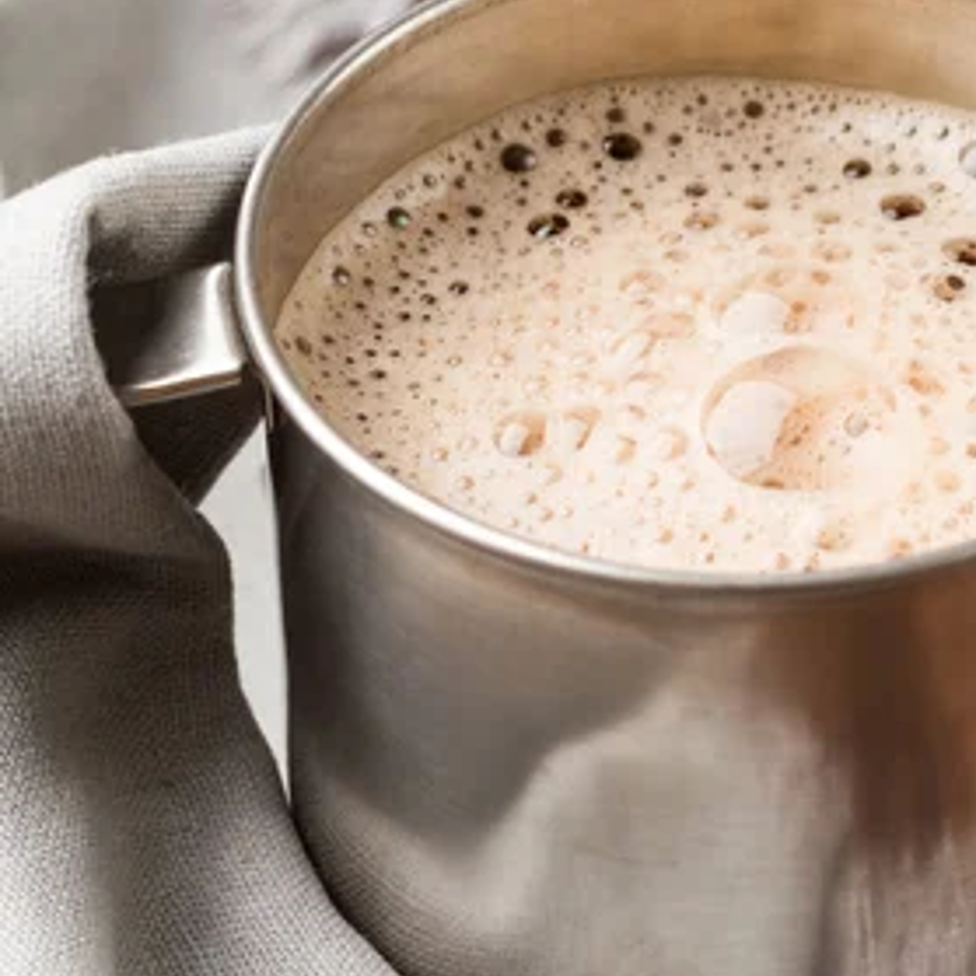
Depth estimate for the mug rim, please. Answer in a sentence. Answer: The distance from the camera to the mug rim is 0.343 m.
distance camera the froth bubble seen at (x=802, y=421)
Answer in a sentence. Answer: In this image, the depth of the froth bubble seen at (x=802, y=421) is roughly 0.385 m.
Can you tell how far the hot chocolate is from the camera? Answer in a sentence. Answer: The camera sees the hot chocolate at a depth of 0.394 m.
